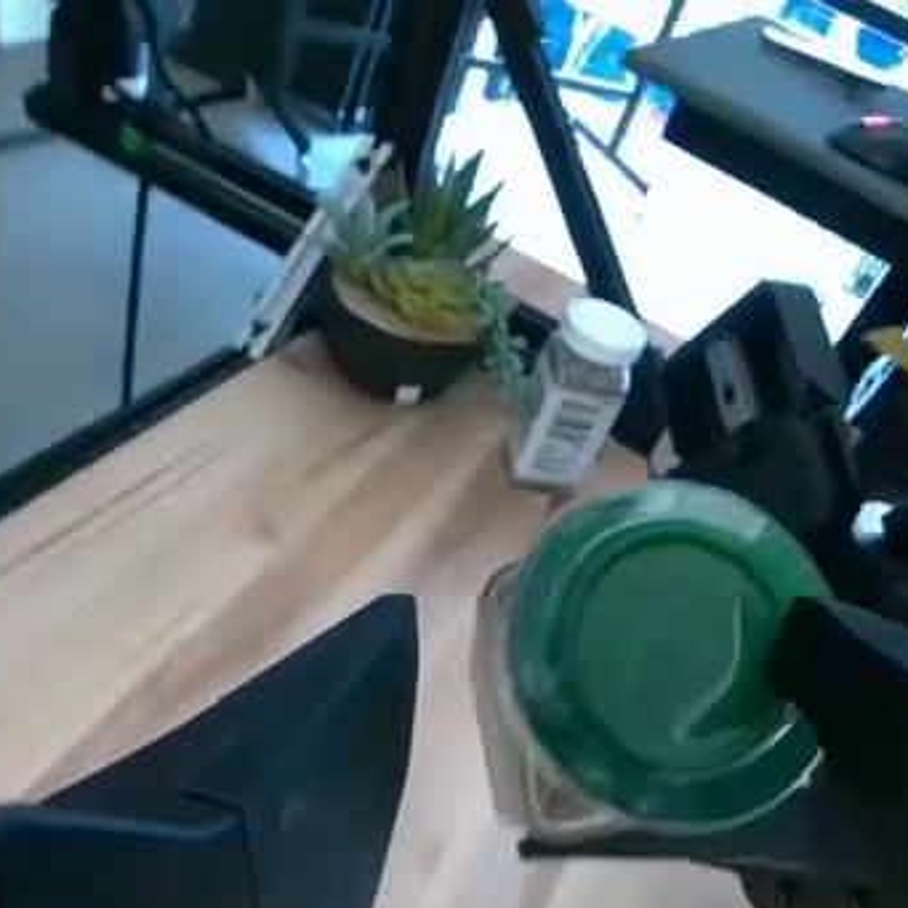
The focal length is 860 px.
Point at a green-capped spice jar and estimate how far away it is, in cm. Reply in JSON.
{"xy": [640, 728], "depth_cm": 11.1}
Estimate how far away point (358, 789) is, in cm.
8.2
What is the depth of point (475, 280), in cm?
50.2
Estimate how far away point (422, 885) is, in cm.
30.9
